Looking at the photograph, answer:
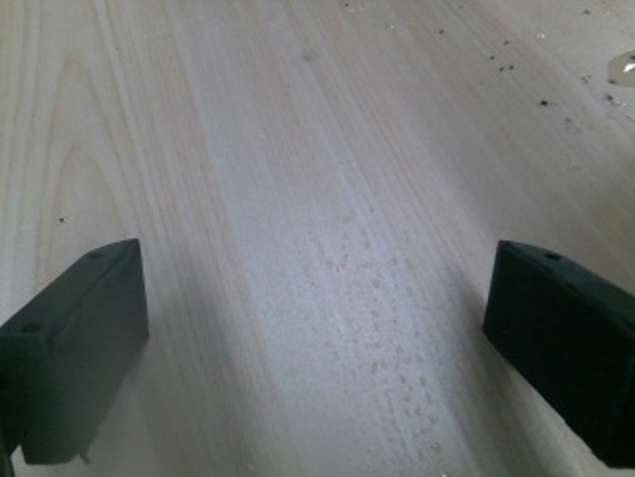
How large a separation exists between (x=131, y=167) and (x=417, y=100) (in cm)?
9.1

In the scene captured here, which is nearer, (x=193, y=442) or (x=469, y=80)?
(x=193, y=442)

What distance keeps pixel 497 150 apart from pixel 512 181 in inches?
0.46

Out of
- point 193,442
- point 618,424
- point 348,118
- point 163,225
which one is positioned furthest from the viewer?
point 348,118

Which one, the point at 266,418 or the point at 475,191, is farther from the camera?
the point at 475,191

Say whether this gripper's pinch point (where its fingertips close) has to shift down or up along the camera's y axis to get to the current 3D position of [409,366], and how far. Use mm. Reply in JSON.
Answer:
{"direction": "down", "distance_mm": 23}

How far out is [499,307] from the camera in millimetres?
89

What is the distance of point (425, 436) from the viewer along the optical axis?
9.3 centimetres

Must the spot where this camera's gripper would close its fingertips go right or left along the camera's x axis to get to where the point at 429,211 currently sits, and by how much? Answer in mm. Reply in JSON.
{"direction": "right", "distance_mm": 32}

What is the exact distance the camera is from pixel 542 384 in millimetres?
78

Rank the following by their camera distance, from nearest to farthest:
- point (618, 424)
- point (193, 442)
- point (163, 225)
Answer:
point (618, 424), point (193, 442), point (163, 225)

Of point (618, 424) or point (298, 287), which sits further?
point (298, 287)

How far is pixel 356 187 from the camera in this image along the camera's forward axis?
123mm

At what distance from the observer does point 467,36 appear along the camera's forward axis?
0.519ft

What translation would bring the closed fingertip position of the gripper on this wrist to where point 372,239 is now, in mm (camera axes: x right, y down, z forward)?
(16, -6, 2)

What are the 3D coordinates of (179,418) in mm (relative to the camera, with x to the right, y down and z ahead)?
(-30, 39, 90)

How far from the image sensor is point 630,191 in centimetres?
12.9

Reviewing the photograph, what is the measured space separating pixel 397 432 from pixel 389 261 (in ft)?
0.132

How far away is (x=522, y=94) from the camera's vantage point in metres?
0.146

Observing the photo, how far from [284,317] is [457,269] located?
0.046m

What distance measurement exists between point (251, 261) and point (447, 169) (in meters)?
0.063

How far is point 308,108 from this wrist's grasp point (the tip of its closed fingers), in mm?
53

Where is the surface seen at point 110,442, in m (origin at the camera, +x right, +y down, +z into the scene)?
(-0.044, 0.043, 0.087)

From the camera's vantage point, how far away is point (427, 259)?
0.114 meters

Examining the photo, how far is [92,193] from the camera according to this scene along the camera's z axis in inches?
4.56

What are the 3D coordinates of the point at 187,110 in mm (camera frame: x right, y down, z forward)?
(-41, -41, 133)

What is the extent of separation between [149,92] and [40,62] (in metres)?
0.043
